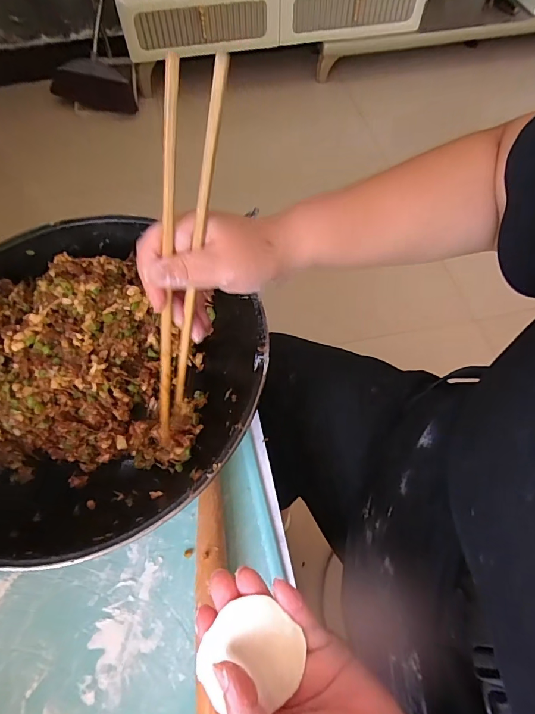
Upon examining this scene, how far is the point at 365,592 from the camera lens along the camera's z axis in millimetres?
294

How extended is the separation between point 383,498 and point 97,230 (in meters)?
0.37

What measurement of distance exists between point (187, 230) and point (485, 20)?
2.22 m

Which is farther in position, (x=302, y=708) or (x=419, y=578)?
(x=419, y=578)

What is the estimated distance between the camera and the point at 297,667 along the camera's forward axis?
218 millimetres

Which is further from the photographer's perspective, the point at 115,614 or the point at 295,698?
the point at 115,614

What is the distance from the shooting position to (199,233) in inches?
10.23

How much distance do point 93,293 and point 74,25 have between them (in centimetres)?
199.5

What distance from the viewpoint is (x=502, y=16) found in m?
1.69

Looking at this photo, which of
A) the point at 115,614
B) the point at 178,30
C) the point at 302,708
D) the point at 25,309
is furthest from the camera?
the point at 178,30

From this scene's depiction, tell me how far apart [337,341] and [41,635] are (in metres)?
0.89

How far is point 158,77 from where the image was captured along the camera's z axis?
1681 millimetres

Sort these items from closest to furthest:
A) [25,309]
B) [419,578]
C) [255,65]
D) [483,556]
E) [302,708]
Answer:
1. [483,556]
2. [302,708]
3. [419,578]
4. [25,309]
5. [255,65]

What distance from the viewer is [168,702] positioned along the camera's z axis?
0.29 m

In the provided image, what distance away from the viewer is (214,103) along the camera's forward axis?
0.715 ft

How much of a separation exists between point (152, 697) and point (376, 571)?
0.619ft

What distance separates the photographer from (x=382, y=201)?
309 mm

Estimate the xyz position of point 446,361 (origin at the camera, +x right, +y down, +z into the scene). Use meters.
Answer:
(0.481, 0.014, 1.078)

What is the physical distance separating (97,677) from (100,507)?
0.397 ft

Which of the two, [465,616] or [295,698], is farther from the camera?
[465,616]

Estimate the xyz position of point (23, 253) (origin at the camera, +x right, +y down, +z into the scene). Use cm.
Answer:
(-24.5, -10.4, 40.4)

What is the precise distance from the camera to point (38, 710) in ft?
0.93

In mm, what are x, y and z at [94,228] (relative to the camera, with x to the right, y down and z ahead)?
(-175, -129, 406)
